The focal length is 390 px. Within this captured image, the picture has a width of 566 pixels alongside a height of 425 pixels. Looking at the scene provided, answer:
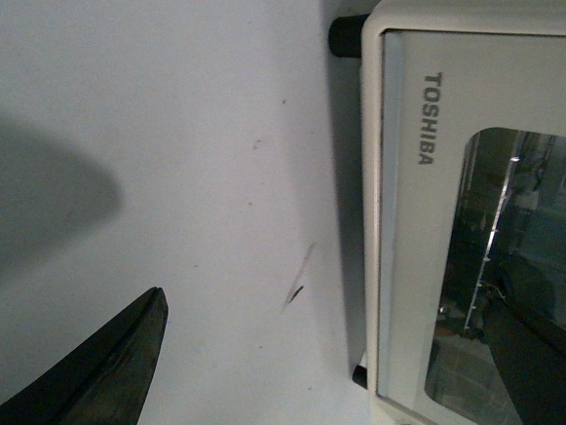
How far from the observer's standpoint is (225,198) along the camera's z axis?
0.459 ft

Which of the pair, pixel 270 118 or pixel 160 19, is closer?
pixel 160 19

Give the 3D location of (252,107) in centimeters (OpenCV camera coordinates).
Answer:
(-1.1, -3.8, 13.9)

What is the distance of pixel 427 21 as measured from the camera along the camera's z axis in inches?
5.22

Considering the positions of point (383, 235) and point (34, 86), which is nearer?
point (34, 86)

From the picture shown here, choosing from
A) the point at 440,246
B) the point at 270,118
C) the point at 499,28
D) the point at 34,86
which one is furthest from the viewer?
the point at 440,246

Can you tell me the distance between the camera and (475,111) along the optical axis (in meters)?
0.142

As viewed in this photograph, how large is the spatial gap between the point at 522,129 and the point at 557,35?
3.3 centimetres

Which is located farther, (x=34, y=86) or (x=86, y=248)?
(x=86, y=248)

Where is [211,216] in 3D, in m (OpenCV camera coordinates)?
(-0.025, 0.002, 0.136)

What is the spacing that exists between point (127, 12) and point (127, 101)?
0.021 meters

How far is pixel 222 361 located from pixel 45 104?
125 mm

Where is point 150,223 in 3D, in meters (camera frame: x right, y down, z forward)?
(-0.039, 0.003, 0.114)

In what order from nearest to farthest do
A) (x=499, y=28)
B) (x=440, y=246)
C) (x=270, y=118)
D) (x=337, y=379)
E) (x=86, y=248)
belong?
(x=86, y=248) < (x=499, y=28) < (x=270, y=118) < (x=440, y=246) < (x=337, y=379)

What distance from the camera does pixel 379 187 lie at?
185 millimetres

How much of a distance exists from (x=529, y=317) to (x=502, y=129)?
8.2cm

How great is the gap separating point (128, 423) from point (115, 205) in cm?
5.3

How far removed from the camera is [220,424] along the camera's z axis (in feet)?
0.588

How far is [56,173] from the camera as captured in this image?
0.088 meters

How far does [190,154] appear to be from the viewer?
4.74 inches

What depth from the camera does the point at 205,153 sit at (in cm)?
12.5

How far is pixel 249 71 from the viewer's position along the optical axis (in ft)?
0.434

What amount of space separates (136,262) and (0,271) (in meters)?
0.036
